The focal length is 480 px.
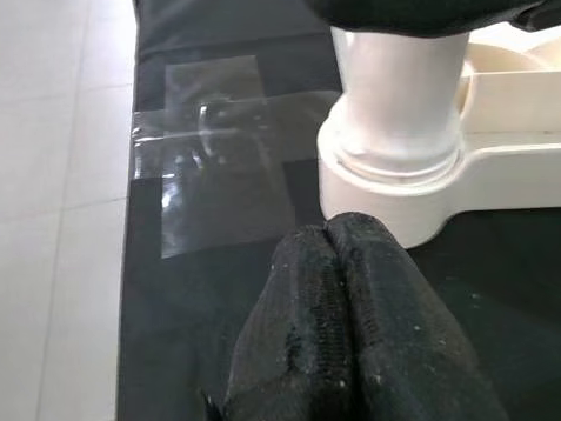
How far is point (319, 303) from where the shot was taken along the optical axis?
0.217 feet

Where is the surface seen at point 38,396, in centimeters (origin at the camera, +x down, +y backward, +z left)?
(33.8, -89.2, 43.9)

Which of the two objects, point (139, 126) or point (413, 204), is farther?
point (139, 126)

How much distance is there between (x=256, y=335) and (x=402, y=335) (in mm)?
20

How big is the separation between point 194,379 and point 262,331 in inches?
4.64

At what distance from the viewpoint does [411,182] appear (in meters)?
0.190

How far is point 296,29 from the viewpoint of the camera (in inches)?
13.78

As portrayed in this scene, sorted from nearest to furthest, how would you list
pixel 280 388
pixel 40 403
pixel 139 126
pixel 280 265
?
pixel 280 388 → pixel 280 265 → pixel 139 126 → pixel 40 403

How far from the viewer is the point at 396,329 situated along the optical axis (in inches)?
2.41

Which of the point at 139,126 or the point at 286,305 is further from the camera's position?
the point at 139,126

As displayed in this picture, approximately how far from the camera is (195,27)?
1.151ft

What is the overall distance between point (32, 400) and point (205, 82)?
824 millimetres

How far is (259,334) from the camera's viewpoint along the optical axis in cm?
6.6

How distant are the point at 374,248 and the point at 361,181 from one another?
120 millimetres

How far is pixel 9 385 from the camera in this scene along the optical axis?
2.966 ft

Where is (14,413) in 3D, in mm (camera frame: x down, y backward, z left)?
(360, -876, 471)

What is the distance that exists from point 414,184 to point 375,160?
0.019 meters

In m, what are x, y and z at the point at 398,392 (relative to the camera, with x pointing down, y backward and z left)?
(0.021, -0.056, -0.014)

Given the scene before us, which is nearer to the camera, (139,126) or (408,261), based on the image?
(408,261)

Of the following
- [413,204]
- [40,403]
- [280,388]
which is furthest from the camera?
[40,403]

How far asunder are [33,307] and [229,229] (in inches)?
36.81

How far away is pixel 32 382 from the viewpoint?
908 mm

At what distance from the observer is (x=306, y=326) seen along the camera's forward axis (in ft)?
0.206
